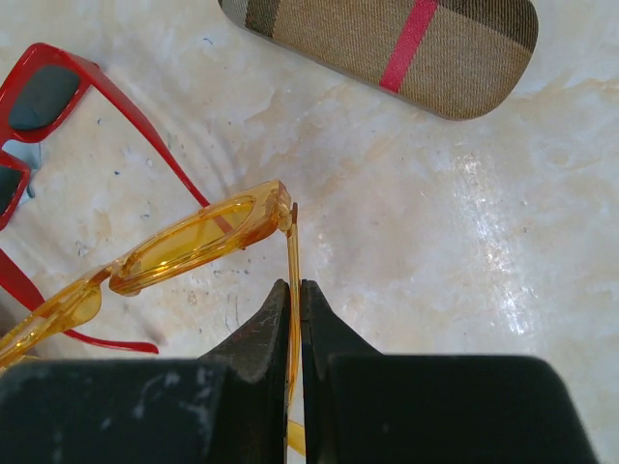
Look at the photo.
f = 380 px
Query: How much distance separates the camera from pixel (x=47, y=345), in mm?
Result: 283 mm
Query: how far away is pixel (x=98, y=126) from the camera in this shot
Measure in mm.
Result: 247 mm
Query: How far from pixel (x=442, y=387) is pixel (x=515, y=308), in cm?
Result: 20.8 cm
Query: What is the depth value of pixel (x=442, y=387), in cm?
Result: 3.3 cm
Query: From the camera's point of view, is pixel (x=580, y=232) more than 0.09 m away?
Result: Yes
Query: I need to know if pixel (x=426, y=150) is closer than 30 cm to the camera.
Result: Yes
